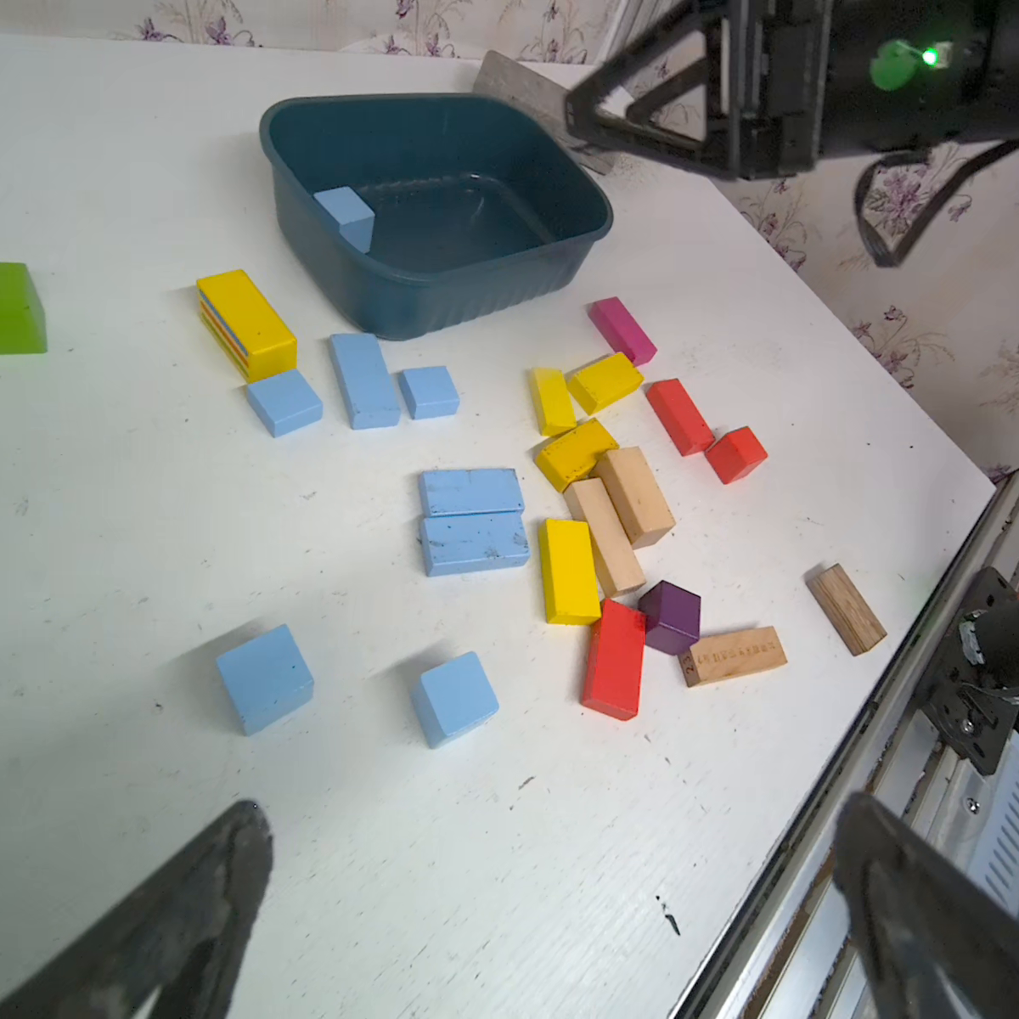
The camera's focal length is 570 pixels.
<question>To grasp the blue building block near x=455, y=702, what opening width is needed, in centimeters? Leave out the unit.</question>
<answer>3.6</answer>
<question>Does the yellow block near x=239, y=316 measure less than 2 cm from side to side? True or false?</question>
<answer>False.</answer>
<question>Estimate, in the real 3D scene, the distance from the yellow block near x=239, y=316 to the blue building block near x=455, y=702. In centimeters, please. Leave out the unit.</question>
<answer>23.6</answer>
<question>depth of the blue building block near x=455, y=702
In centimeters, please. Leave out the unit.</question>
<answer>26.9</answer>
